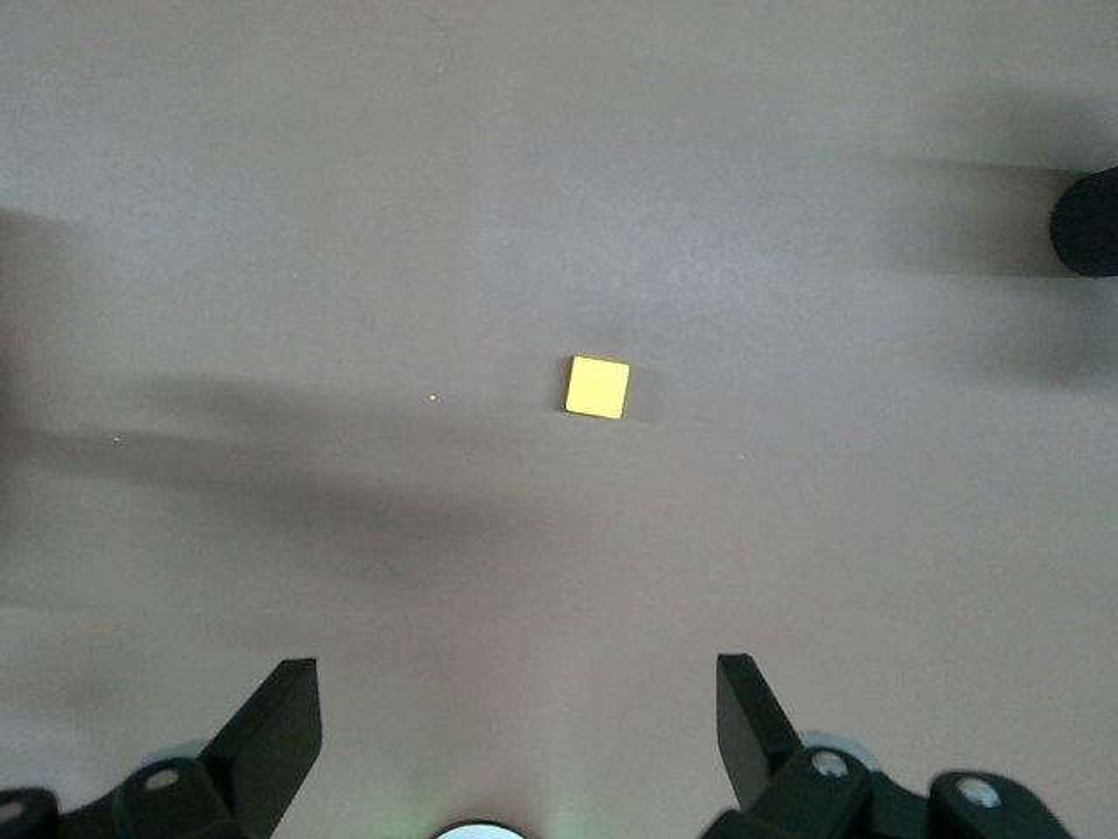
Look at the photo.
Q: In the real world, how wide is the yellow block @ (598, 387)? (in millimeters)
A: 54 mm
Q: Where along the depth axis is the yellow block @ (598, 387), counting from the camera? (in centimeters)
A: The depth is 60.3 cm.
